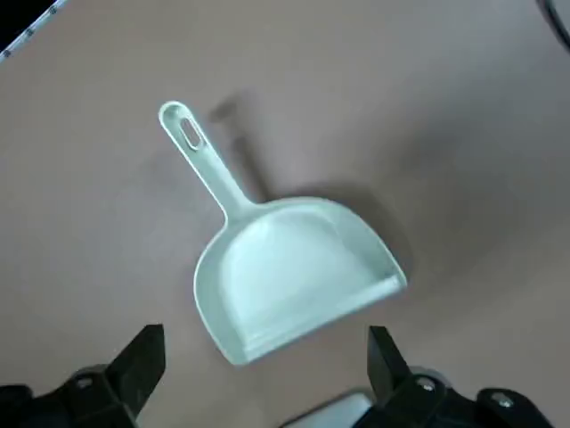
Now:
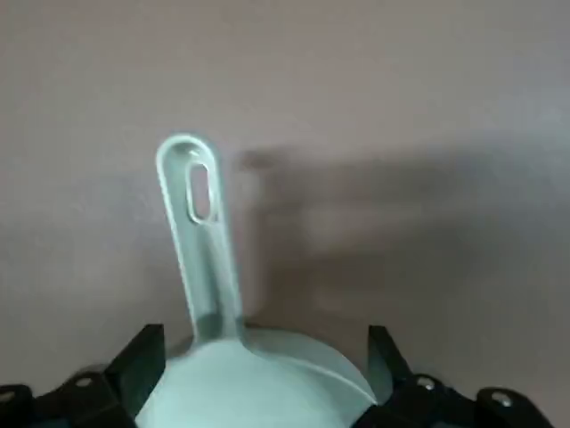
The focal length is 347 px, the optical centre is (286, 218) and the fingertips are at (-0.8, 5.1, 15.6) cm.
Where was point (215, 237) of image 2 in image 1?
[210, 154]
